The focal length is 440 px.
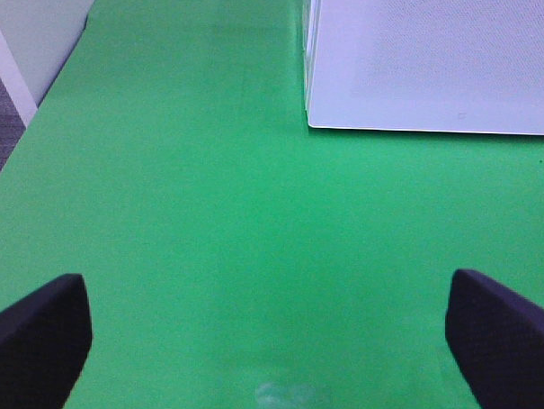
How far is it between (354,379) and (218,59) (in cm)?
46.9

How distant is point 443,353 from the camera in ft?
1.21

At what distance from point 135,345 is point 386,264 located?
0.23 m

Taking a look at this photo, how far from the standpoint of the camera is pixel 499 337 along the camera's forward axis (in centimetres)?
10.0

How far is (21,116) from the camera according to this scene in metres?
0.60

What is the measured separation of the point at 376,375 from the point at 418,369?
1.35 inches

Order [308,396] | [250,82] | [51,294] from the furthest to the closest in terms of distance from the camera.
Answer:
1. [250,82]
2. [308,396]
3. [51,294]

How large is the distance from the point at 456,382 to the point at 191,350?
21.0cm

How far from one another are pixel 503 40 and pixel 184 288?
1.298ft

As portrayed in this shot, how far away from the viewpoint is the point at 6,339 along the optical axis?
0.283ft

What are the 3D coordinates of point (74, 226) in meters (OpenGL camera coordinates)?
(-0.199, -0.022, -0.451)

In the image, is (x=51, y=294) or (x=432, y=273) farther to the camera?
(x=432, y=273)

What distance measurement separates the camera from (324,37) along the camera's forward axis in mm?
442

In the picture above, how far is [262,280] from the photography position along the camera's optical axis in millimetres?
410

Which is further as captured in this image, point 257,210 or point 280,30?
point 280,30

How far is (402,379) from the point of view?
13.94 inches

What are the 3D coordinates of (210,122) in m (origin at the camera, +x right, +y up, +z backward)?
(-0.076, 0.102, -0.550)

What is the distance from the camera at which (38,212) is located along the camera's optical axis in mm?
463

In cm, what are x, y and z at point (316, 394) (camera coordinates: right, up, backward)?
(3.4, -14.4, -34.7)

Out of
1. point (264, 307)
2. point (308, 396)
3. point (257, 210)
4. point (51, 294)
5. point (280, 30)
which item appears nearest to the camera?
point (51, 294)

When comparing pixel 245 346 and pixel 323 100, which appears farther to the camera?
pixel 323 100

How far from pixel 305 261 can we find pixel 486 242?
178mm

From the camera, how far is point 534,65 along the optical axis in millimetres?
464
